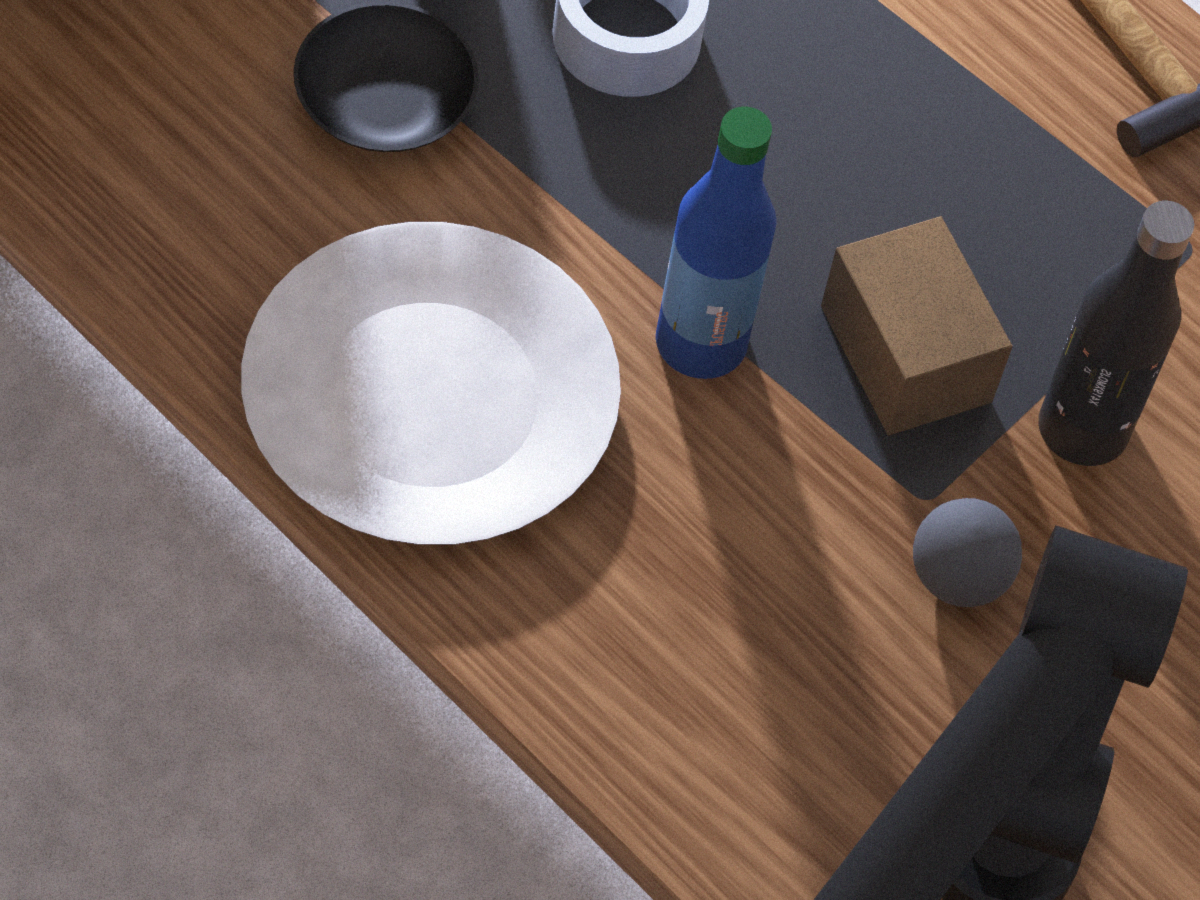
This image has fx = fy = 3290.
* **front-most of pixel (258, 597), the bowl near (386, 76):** the bowl near (386, 76)
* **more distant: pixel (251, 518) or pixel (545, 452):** pixel (251, 518)
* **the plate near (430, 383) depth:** 208cm
